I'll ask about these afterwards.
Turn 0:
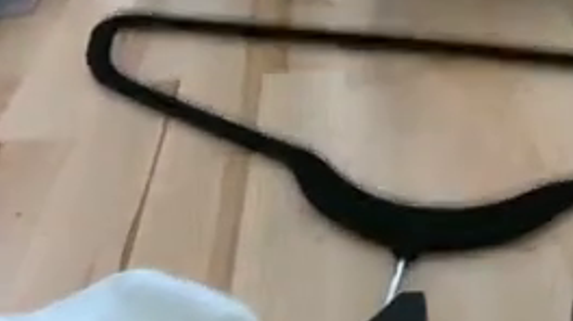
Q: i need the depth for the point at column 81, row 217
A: 325 millimetres
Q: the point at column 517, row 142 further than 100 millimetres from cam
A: yes
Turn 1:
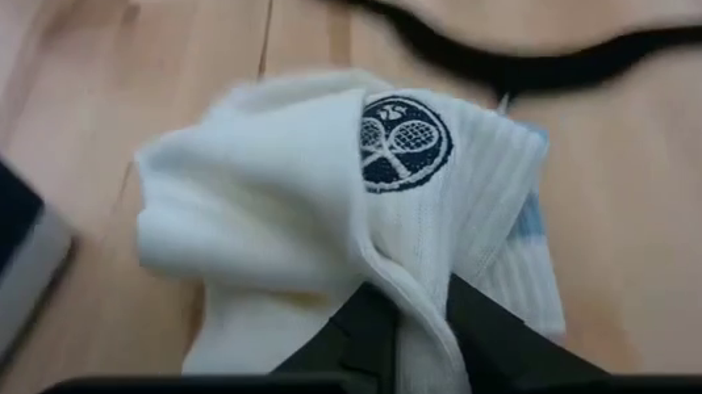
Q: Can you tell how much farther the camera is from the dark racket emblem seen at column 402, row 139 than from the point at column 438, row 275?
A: 21 millimetres
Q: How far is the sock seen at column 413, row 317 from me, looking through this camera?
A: 78 millimetres
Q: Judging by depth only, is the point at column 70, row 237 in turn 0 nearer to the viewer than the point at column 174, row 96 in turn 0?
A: yes
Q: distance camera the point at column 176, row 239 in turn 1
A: 119 millimetres
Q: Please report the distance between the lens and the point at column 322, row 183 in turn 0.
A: 317 millimetres
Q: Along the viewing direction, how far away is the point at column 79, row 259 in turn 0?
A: 306 millimetres
